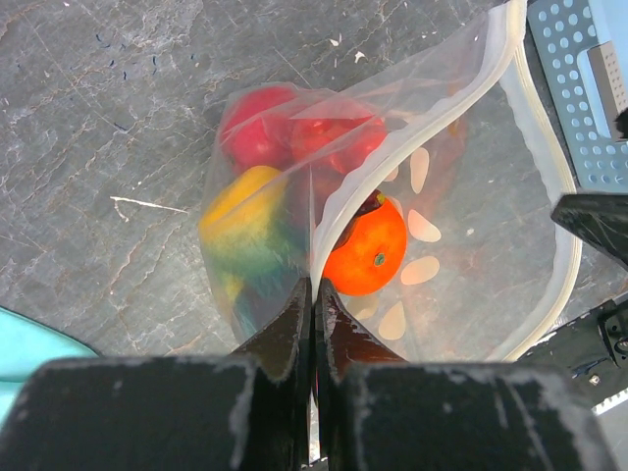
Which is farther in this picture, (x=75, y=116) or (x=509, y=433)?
(x=75, y=116)

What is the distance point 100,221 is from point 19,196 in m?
0.067

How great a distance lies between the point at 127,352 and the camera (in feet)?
1.168

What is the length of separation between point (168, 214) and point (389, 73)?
0.238 meters

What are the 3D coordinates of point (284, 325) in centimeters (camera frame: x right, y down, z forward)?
(-0.9, 2.3, 9.6)

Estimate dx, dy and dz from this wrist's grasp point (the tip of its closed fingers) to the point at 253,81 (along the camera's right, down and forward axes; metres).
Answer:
(-0.056, -0.154, 0.187)

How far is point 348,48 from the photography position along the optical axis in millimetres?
343

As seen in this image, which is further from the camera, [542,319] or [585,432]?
[542,319]

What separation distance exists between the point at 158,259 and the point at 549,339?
420 millimetres

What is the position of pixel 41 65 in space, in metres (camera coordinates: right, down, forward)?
(-0.228, -0.139, 0.310)

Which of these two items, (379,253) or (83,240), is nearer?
(379,253)

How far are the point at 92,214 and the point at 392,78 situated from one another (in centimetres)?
29.4

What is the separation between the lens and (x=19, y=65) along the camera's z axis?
30.7 centimetres

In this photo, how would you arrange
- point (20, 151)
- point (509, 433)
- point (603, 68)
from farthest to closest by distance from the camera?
point (20, 151), point (603, 68), point (509, 433)

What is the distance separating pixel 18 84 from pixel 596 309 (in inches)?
23.83

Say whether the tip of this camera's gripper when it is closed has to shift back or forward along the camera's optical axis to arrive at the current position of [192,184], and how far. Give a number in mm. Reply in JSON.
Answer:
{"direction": "forward", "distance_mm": 192}

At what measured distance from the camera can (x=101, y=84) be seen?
31.8 cm

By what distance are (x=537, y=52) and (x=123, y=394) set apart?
45.1 centimetres

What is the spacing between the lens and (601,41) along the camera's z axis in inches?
11.45

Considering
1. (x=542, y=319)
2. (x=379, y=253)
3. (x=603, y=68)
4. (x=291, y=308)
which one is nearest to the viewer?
(x=291, y=308)

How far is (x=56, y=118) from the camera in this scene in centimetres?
31.7

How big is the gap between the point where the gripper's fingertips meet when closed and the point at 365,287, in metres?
0.126

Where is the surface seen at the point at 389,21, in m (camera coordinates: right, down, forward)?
(0.063, -0.194, 0.345)

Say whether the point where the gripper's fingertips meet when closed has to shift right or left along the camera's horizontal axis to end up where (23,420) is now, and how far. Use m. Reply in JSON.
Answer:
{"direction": "left", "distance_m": 0.022}

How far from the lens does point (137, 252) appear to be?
1.127ft

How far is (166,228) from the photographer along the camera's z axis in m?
0.344

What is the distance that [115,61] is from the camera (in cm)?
31.7
